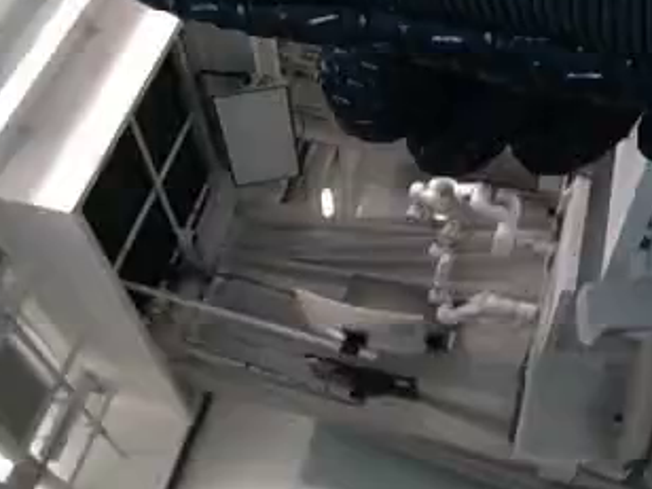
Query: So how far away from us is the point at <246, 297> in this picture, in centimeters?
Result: Somewhere near 495.6 centimeters.
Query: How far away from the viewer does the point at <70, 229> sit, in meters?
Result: It's 3.255 meters away.
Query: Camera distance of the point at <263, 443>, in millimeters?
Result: Roughly 4569 millimeters from the viewpoint.
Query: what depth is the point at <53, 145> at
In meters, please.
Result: Somewhere near 3.310 meters.
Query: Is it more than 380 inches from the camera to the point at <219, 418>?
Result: no
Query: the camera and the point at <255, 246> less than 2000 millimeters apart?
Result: no
